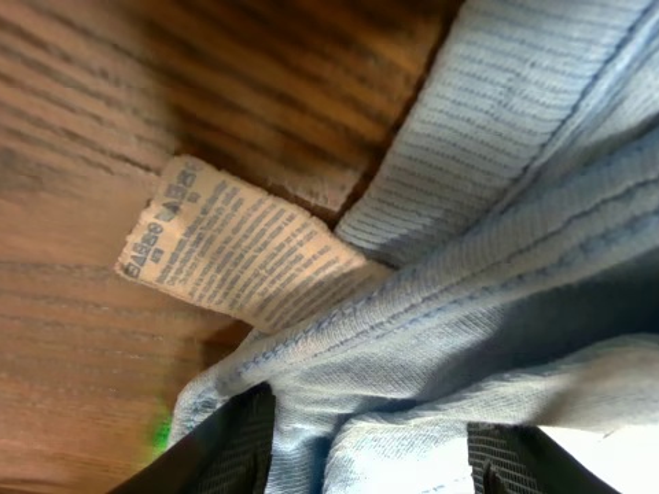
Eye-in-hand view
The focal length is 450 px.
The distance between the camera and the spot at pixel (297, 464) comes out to 10.6cm.
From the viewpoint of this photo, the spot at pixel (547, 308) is 6.4cm away.
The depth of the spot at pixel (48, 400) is 10.6cm.
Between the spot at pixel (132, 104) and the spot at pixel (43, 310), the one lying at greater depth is the spot at pixel (43, 310).
